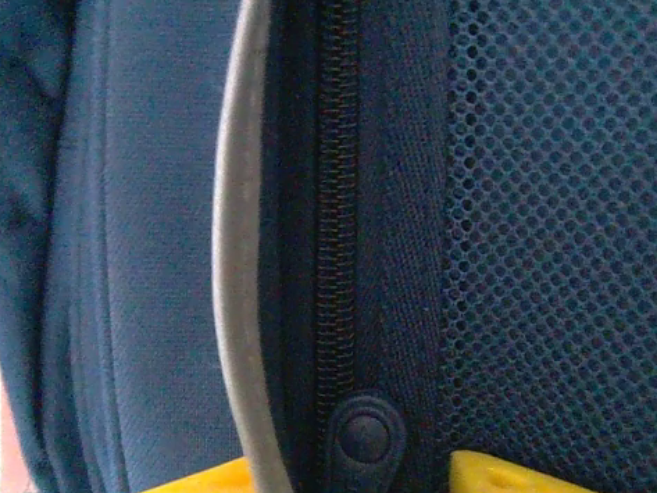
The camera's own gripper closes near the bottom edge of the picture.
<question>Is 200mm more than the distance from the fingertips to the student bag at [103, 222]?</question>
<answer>Yep</answer>
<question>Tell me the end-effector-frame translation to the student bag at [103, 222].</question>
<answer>61mm left / 29mm up / 47mm forward</answer>
